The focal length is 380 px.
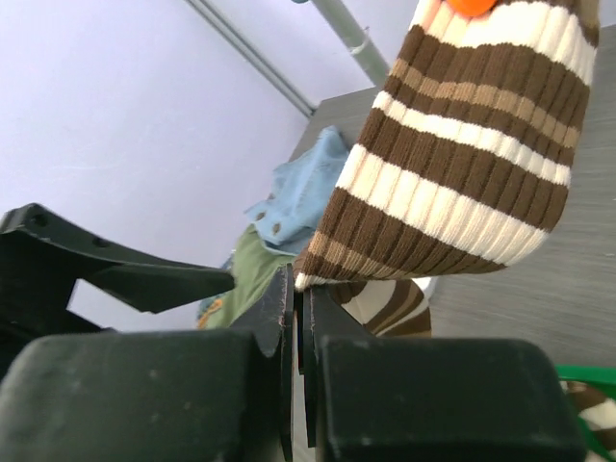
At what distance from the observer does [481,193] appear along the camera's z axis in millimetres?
111

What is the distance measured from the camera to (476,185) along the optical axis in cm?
11.0

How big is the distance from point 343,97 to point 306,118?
158 mm

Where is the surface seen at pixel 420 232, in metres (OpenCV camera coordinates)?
(0.033, 0.001, 0.113)

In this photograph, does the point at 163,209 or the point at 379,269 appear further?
the point at 163,209

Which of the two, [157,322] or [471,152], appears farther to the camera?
[157,322]

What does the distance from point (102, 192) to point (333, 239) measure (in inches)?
30.71

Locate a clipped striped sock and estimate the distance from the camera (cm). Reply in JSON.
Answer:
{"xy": [462, 173], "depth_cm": 11.0}

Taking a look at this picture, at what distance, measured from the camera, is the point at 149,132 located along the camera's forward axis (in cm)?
80.0

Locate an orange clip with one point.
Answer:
(472, 6)

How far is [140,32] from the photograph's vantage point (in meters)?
0.77

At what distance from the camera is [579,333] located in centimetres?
35.1

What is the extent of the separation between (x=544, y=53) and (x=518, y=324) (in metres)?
0.36

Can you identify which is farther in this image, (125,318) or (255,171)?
(255,171)

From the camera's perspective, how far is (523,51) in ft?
0.35

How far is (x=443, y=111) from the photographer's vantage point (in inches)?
4.46

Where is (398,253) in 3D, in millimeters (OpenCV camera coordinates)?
(27, 7, 115)

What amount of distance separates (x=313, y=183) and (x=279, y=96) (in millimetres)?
424

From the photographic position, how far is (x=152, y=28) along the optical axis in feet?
2.55
